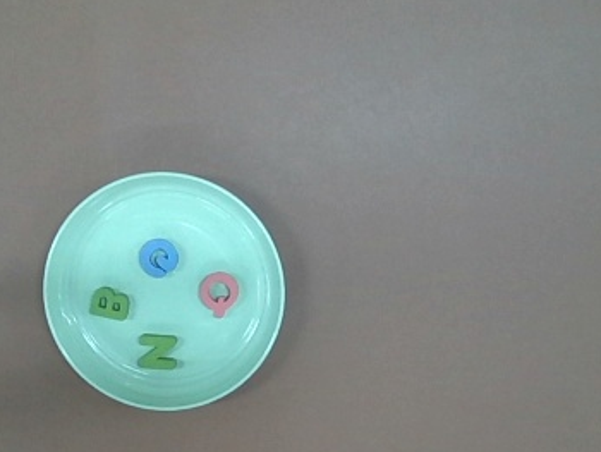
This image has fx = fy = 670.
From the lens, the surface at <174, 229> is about 55 centimetres away.
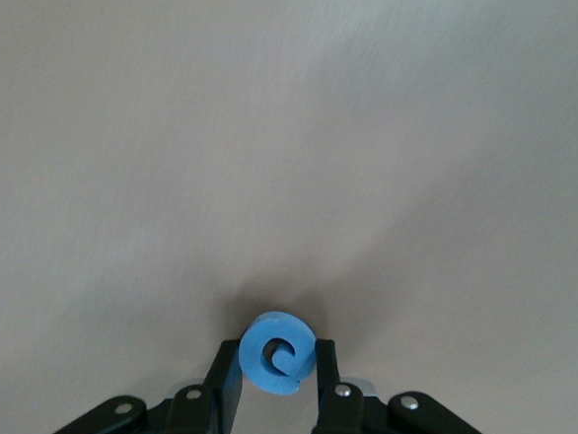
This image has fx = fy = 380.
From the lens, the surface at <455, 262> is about 16 centimetres away.
